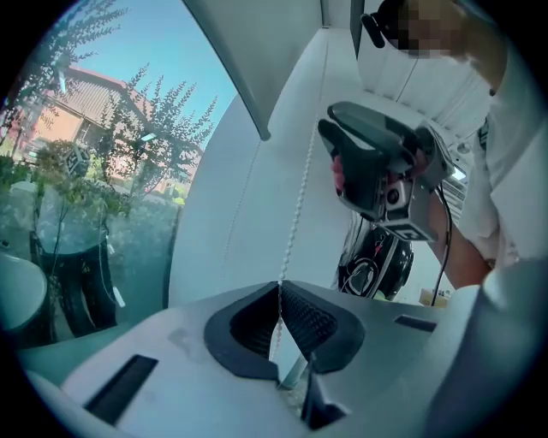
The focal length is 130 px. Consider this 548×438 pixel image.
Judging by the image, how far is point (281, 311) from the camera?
0.316 feet

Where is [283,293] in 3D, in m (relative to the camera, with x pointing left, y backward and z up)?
(-0.007, -0.092, -0.059)

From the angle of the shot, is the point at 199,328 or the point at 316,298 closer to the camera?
the point at 199,328

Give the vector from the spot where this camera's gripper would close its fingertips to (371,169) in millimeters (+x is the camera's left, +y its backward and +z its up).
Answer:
(-97, -8, 107)

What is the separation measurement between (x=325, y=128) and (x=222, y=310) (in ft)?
0.618

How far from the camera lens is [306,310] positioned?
0.226 feet

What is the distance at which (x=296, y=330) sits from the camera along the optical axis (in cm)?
7.9

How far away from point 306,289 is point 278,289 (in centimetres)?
2.4

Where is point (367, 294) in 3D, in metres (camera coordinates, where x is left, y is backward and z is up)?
(-0.381, -0.421, -0.314)

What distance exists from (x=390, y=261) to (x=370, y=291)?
0.153 m

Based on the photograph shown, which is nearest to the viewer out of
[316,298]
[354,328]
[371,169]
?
[354,328]

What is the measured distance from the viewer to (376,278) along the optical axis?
0.426 m

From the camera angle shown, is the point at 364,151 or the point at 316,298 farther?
the point at 364,151

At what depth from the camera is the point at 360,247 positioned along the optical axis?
21.09 inches

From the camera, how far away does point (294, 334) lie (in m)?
0.081

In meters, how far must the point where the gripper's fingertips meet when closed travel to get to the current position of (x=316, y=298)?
0.044

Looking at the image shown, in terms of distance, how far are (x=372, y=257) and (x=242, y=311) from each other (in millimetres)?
622

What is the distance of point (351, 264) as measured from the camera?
532 millimetres

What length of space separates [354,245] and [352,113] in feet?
1.865

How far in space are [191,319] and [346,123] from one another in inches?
7.50

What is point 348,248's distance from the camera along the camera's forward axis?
0.528 m

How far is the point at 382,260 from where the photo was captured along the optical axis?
443 millimetres

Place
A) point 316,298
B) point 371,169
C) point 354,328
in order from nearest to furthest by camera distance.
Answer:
1. point 354,328
2. point 316,298
3. point 371,169

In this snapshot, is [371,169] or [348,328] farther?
[371,169]

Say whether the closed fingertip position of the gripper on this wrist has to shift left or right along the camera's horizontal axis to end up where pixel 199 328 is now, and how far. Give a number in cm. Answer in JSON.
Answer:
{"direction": "left", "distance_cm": 4.2}

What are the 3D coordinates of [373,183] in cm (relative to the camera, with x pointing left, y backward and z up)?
(-10.8, -11.9, 3.9)
